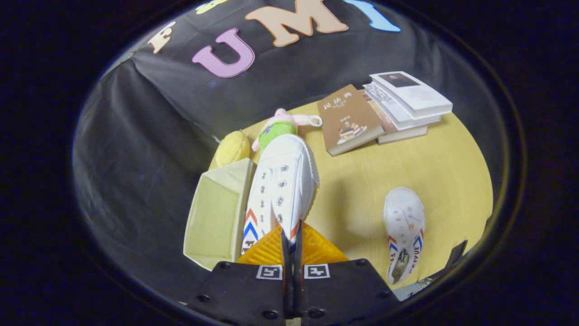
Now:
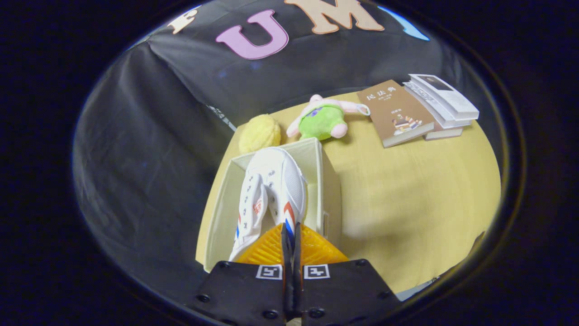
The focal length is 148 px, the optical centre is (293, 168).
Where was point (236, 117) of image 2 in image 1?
[217, 132]
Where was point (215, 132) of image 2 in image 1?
[201, 147]
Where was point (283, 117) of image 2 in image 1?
[254, 131]
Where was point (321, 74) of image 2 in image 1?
[288, 86]
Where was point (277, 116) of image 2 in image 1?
[249, 130]
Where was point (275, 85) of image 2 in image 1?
[247, 100]
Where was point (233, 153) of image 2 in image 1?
[213, 166]
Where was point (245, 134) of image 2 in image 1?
[219, 150]
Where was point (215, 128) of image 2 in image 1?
[201, 143]
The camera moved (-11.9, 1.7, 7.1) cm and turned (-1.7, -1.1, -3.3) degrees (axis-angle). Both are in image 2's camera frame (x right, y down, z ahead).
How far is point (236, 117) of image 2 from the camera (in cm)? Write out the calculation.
Match in image 1: (217, 132)
Lens distortion: too large to triangulate
Estimated depth ≈ 81.7 cm
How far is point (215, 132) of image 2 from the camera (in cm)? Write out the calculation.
Match in image 1: (201, 147)
Lens distortion: too large to triangulate
Estimated depth ≈ 80.6 cm
